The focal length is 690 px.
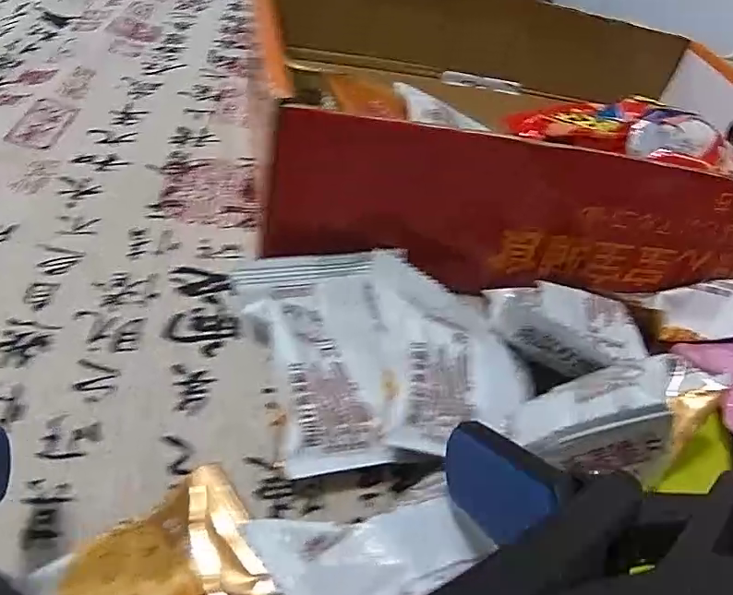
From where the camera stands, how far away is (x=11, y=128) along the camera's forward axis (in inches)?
11.31

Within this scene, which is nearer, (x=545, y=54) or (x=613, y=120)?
(x=613, y=120)

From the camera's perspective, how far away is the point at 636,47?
44.7 cm

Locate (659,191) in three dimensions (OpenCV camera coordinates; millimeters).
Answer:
(114, -38, 246)

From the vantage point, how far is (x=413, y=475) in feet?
0.65

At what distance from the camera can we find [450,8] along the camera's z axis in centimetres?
41.1

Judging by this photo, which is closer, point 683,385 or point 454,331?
point 683,385

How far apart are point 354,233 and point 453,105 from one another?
0.680 ft

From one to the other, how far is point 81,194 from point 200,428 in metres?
0.13

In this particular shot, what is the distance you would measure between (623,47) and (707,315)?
28.0 centimetres

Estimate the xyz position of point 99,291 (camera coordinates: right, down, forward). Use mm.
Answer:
(-90, -1, 223)

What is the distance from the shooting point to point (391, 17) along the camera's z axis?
0.41 m

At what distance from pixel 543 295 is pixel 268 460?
0.370 ft

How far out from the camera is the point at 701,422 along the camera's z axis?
0.568ft

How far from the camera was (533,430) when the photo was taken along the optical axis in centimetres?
16.2

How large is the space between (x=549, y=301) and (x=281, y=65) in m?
0.12

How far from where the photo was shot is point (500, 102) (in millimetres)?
436

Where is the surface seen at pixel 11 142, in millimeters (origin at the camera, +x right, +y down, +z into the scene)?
(-160, -71, 279)

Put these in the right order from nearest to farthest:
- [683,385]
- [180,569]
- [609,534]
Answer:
[609,534] < [180,569] < [683,385]

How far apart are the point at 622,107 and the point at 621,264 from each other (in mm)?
136

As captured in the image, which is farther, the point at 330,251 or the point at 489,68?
the point at 489,68

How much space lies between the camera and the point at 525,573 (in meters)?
0.07

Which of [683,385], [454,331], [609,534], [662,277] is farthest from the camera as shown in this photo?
[662,277]
